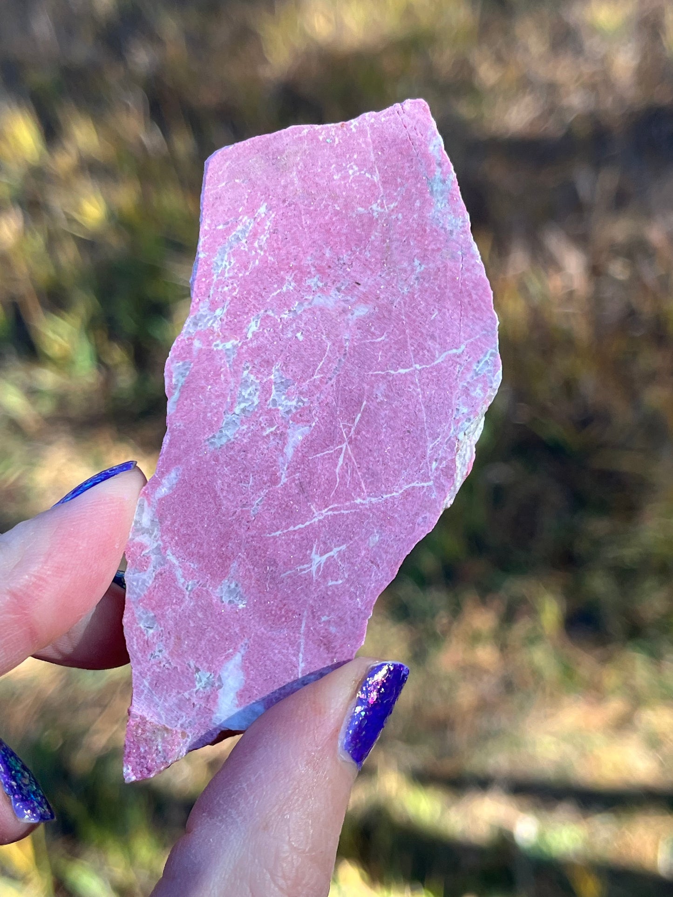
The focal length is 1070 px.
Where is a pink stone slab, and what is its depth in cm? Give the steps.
Pixel: (302, 417)
Opposite edges: (172, 761), (404, 105)
Apparent span = sqrt((404 - 172)**2 + (761 - 105)**2) = 696 px
Physical span ~ 9.0 cm
Depth = focal length * physical span / apparent span = 1070 * 9.0 / 696 = 13.8 cm
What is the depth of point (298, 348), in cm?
13.8
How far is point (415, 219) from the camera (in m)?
0.14
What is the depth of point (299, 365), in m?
0.14
